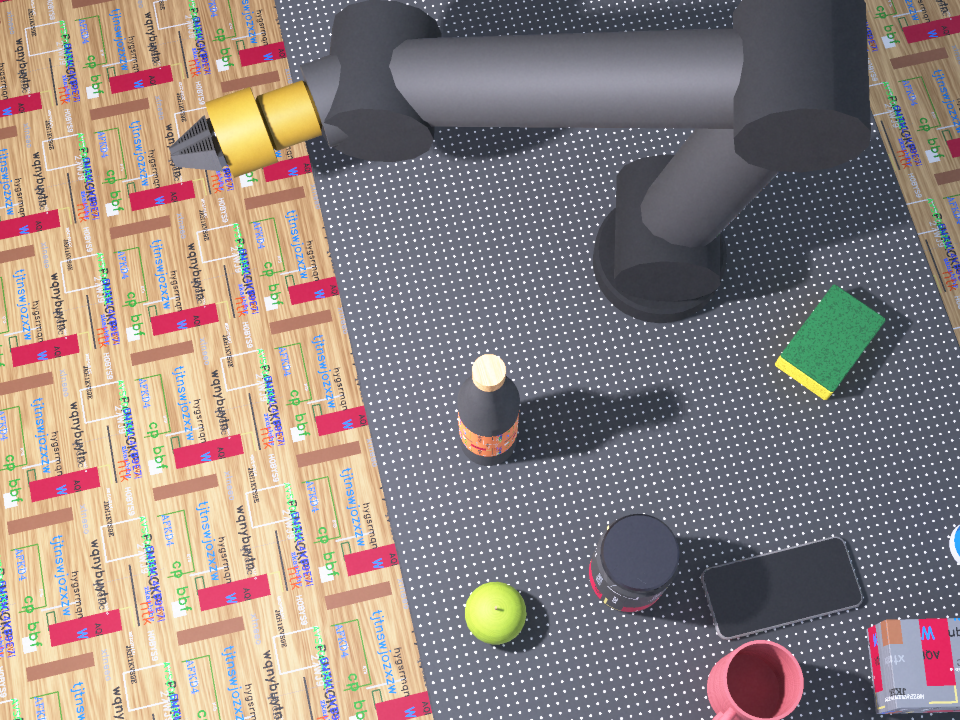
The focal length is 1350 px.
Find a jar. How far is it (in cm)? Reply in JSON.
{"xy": [634, 562], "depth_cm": 125.9}
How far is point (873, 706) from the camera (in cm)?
133.7
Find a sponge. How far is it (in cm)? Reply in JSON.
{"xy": [830, 342], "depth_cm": 142.2}
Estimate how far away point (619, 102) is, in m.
1.156
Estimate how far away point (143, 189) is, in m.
2.256
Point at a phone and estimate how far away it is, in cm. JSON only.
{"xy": [781, 588], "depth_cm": 136.7}
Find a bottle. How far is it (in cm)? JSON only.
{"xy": [488, 412], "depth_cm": 126.3}
